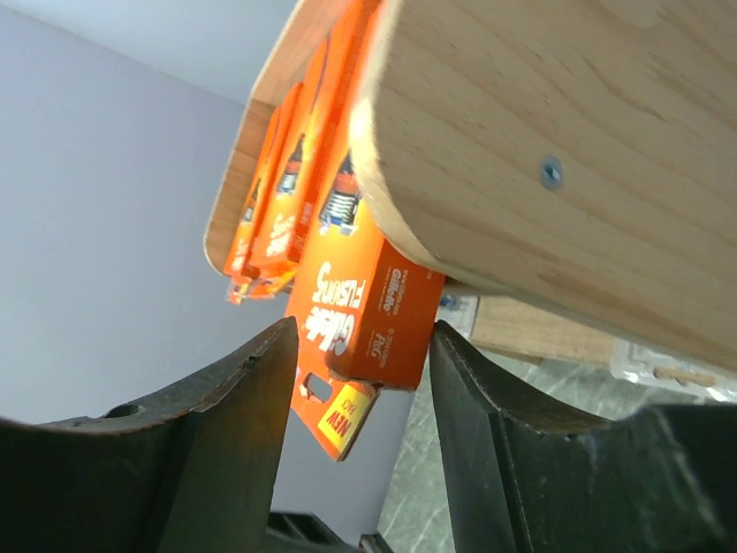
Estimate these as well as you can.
Prompt: Please say if the orange cardboard razor pack at (x=280, y=242) is on the left or right of the tool. Reply in plain English.
Response: Left for the orange cardboard razor pack at (x=280, y=242).

Prompt: Forward distance along the gripper's pointing direction, fingertips to the orange cardboard razor pack at (x=280, y=242)? Reply in plain English.
Response: Around 11.3 cm forward.

